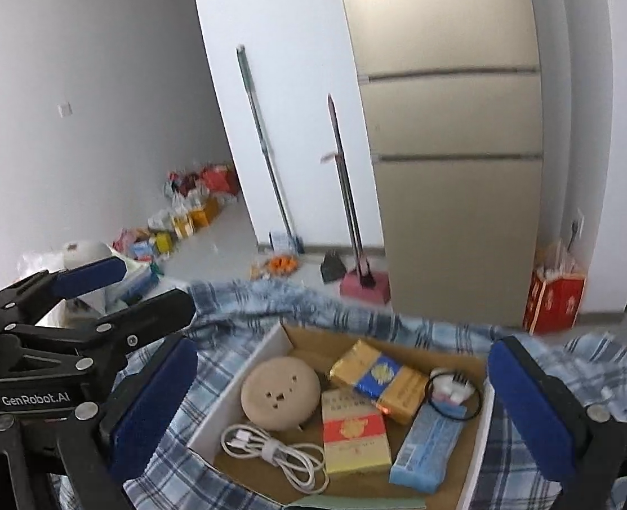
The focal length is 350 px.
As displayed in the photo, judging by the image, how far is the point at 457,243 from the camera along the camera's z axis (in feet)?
3.540

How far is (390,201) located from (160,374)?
1069 millimetres

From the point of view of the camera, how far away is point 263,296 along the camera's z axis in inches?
18.10

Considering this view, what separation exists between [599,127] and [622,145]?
127mm

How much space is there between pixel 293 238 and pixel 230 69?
102.0 cm

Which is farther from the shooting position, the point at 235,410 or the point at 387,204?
the point at 387,204

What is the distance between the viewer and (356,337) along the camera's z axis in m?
0.355

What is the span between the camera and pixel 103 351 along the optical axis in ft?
0.362

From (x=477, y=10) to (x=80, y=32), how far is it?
277.8 cm

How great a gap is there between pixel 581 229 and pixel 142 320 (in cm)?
147.5

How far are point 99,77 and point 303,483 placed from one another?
2.983 meters

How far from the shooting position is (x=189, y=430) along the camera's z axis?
0.339 m

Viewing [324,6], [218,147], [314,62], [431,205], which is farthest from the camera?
[218,147]

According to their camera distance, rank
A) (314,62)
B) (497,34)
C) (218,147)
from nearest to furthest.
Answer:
(497,34)
(314,62)
(218,147)

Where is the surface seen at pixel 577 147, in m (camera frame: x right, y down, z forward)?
(1.062, -0.423, 1.048)

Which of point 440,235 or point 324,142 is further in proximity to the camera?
point 324,142

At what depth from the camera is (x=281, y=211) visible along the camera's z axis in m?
1.951

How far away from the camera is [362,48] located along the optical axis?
844 mm

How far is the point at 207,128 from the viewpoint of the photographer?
3.287 m

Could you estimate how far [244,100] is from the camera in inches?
65.30

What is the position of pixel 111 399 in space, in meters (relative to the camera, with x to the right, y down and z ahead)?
(-0.053, 0.038, 0.074)

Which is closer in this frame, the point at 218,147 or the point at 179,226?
the point at 179,226

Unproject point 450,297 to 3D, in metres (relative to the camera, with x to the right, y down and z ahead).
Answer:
(0.510, 0.165, 1.221)
